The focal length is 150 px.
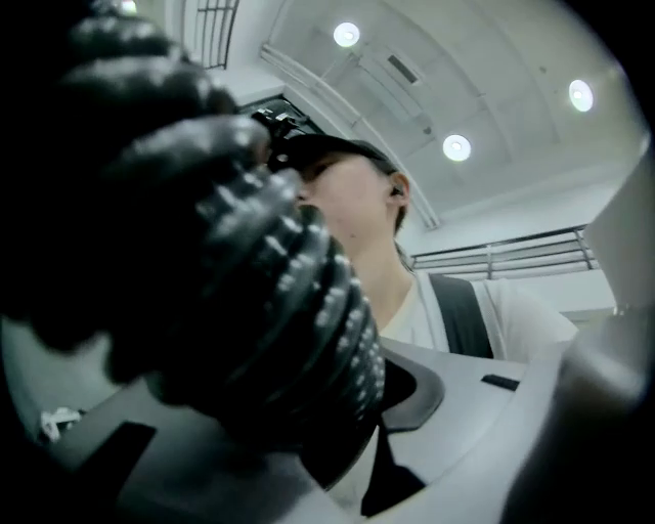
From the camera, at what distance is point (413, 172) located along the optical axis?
3453 mm

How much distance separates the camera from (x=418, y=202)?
348.0cm

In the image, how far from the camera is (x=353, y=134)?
3073 millimetres

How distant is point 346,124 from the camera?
2942 mm

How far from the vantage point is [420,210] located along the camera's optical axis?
140.75 inches

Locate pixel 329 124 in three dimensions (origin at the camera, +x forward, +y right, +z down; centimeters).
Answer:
(290.6, 6.5, -312.1)

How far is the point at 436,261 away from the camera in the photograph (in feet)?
9.138

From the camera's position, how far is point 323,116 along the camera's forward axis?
2795 mm

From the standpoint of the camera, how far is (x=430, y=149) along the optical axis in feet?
9.212

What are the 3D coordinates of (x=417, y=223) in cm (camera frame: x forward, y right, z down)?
(371.9, 241.1, -95.0)

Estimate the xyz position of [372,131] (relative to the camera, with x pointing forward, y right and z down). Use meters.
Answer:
(2.812, 1.024, -2.866)

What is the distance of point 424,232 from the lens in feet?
12.473
